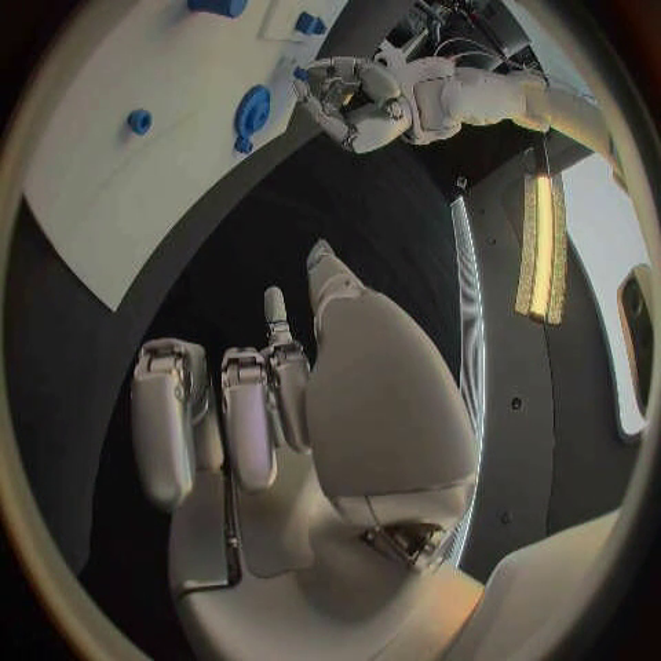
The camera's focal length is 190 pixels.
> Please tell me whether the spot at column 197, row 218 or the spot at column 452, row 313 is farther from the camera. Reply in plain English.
The farther one is the spot at column 452, row 313.
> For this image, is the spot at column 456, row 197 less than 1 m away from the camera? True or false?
false
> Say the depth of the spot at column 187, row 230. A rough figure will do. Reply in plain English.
The spot at column 187, row 230 sits about 0.2 m away.
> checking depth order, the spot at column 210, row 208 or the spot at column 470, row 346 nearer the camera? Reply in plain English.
The spot at column 210, row 208, by the look of it.
